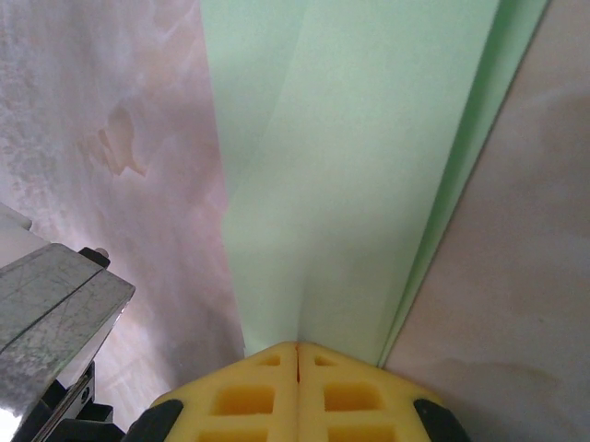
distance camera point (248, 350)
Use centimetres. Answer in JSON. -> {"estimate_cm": 11.3}
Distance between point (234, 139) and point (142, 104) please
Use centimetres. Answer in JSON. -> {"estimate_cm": 5.4}
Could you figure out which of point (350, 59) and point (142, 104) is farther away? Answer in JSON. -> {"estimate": "point (142, 104)"}
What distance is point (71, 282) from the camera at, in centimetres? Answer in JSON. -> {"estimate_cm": 7.9}
